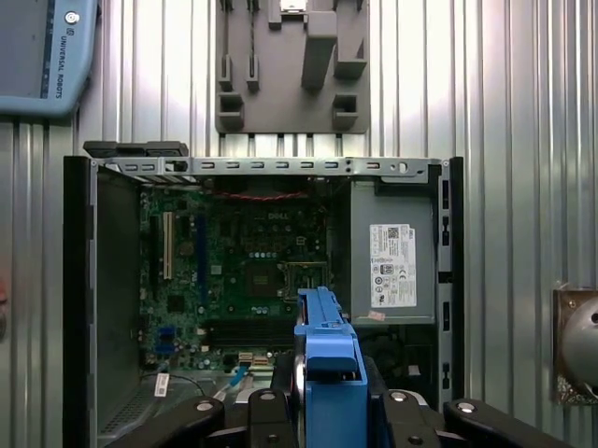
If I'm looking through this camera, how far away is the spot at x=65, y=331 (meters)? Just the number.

0.322

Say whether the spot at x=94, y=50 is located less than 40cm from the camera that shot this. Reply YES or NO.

NO

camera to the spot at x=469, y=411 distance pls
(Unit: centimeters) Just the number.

10.3

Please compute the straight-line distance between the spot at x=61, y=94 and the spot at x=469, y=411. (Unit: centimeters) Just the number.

54.6

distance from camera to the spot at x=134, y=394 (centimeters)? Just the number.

44.6

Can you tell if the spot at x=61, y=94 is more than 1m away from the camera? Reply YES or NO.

NO

